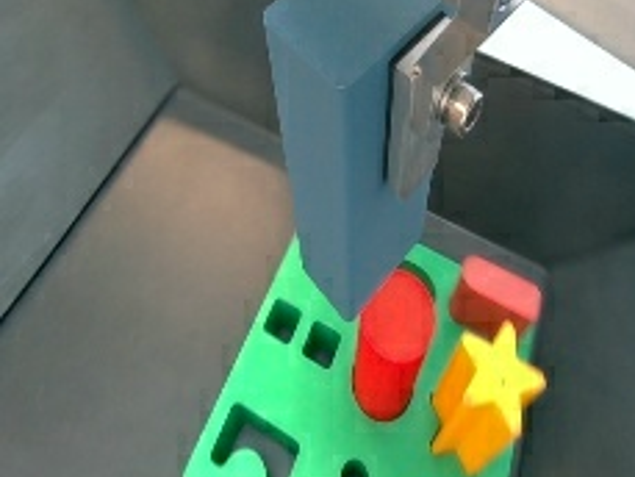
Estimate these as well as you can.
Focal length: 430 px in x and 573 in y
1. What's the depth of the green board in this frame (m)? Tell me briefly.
0.350 m, roughly.
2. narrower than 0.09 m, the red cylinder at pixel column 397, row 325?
Yes
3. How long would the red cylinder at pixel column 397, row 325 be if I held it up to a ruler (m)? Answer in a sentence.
I'd guess 0.102 m.
